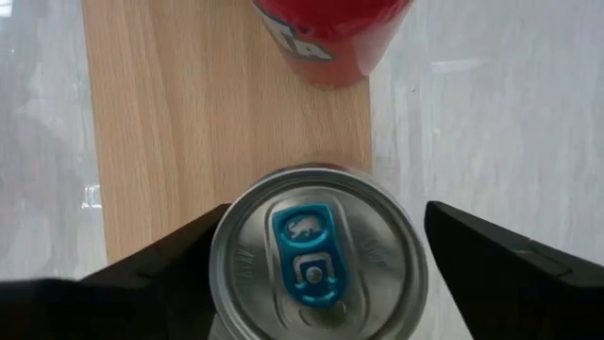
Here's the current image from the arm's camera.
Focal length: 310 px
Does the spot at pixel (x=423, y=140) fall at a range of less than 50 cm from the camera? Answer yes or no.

Yes

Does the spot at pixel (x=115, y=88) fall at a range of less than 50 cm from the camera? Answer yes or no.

Yes

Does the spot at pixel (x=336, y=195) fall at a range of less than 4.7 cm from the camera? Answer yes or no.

No

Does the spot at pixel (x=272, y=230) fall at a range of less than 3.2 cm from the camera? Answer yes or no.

No

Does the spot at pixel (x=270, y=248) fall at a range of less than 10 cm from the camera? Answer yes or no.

Yes

